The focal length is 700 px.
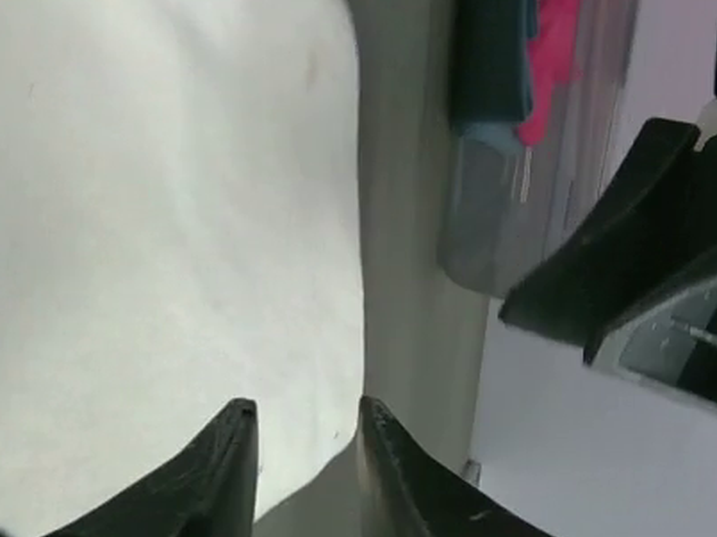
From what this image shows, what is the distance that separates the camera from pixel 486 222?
2.037 ft

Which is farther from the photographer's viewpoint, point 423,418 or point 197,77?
point 423,418

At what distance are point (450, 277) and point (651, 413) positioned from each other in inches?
14.21

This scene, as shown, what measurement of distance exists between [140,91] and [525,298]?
14.9cm

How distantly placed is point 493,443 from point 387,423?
787mm

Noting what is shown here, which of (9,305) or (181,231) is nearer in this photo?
(9,305)

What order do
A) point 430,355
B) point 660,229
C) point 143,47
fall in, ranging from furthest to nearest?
1. point 430,355
2. point 660,229
3. point 143,47

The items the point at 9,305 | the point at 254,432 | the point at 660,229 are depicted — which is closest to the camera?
the point at 254,432

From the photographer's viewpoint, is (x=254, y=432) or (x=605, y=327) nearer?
(x=254, y=432)

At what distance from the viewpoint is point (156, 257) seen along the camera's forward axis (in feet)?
0.71

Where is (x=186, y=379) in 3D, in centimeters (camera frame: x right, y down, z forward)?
(-6.1, 3.9, 24.1)

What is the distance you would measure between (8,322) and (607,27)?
684 mm

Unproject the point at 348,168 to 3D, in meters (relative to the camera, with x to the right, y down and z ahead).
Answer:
(-0.005, -0.046, 0.333)

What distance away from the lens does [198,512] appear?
82 millimetres

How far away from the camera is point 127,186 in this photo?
201 millimetres

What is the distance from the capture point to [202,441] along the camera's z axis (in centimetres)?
11.1

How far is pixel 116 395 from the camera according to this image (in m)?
0.21

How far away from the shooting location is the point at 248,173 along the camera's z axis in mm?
259

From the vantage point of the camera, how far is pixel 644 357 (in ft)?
0.80

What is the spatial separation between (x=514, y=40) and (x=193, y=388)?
0.35m

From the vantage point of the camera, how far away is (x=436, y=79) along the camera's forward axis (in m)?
0.49

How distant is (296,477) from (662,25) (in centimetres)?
60.4

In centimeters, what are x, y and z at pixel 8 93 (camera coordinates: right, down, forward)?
(-8.2, -4.1, 16.0)
